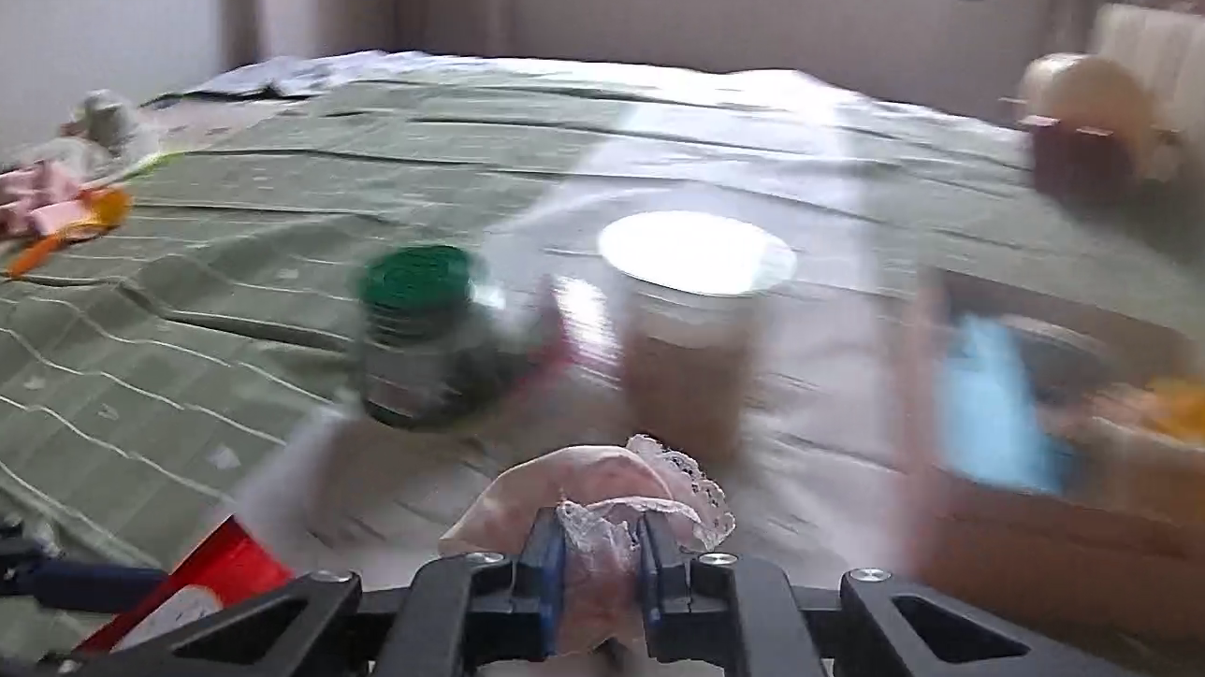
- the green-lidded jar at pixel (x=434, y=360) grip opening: 7 centimetres
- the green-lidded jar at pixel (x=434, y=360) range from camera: 32 centimetres
